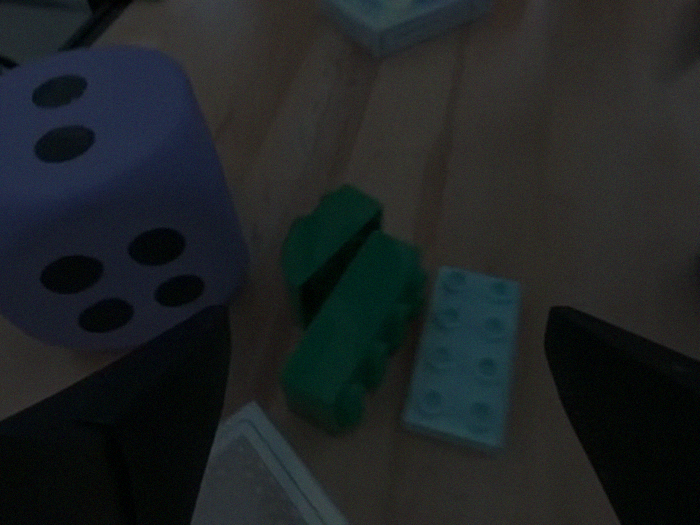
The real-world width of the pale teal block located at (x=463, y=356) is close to 3.3 cm.
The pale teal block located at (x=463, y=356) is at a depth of 18.1 cm.
